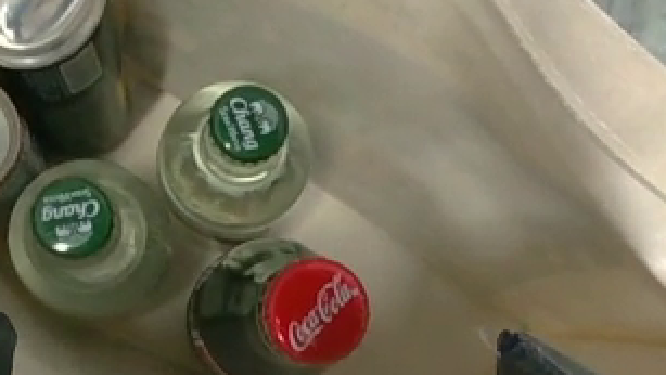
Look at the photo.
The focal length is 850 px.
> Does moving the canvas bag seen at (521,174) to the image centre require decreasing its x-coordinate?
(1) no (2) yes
2
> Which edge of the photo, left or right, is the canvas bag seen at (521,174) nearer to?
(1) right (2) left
1
